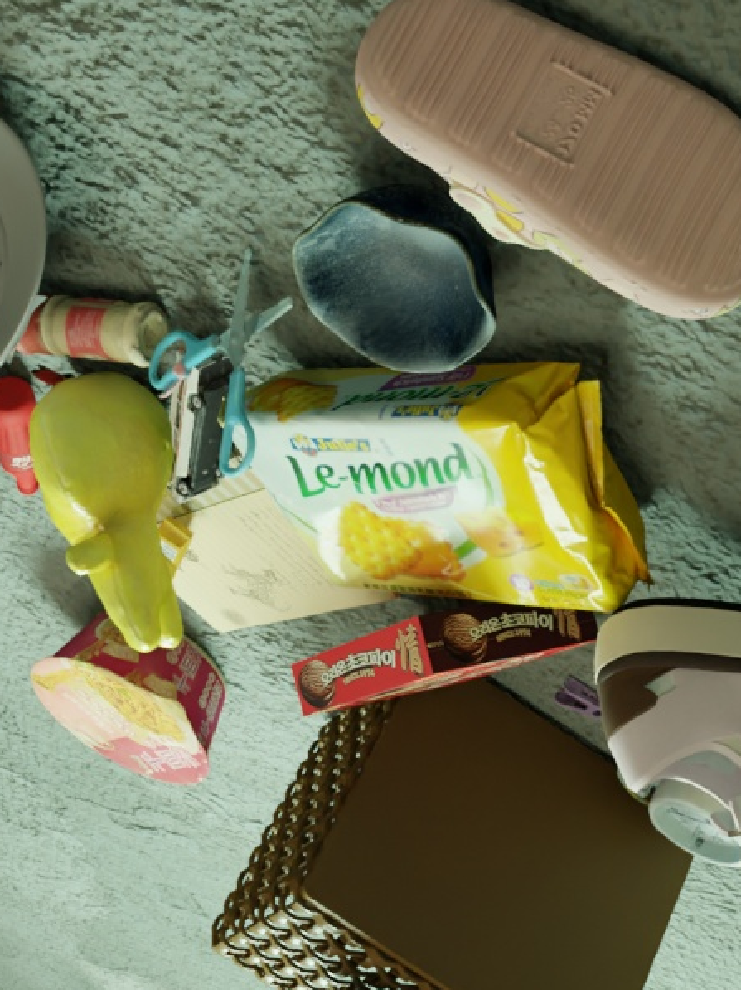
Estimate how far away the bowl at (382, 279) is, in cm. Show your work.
Endpoints: (295, 278), (492, 278)
Physical span ≈ 10.0 cm
Apparent span = 492 − 295 = 197 px
Focal length ≈ 1520 px
Depth = focal length × physical span ÷ apparent span = 1520 × 10.0 ÷ 197 = 77.2 cm
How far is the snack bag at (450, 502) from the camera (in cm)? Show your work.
Endpoints: (254, 475), (624, 478)
Physical span ≈ 21.5 cm
Apparent span = √((624 − 254)² + (478 − 475)²) = 370 px
Depth = focal length × physical span ÷ apparent span = 1520 × 21.5 ÷ 370 = 88.3 cm
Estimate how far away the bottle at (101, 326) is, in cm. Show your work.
Endpoints: (29, 319), (165, 335)
Physical span ≈ 8.8 cm
Apparent span = √((165 − 29)² + (335 − 319)²) = 137 px
Depth = focal length × physical span ÷ apparent span = 1520 × 8.8 ÷ 137 = 97.6 cm
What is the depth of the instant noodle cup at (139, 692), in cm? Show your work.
Endpoints: (32, 669), (219, 718)
Physical span ≈ 17.0 cm
Apparent span = √((219 − 32)² + (718 − 669)²) = 193 px
Depth = focal length × physical span ÷ apparent span = 1520 × 17.0 ÷ 193 = 133.9 cm
